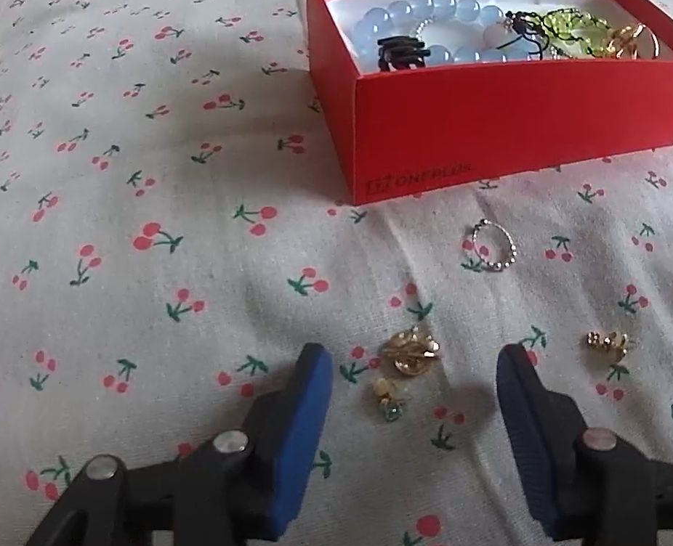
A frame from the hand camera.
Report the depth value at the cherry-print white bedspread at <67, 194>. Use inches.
Approximately 6 in.
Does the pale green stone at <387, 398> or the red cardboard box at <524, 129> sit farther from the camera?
That's the red cardboard box.
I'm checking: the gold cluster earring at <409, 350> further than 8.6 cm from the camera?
Yep.
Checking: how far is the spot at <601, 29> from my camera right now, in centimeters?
Roughly 17 cm from the viewpoint.
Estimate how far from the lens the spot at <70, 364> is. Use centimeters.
Maybe 12 cm.
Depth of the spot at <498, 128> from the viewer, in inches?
Looks like 6 in.
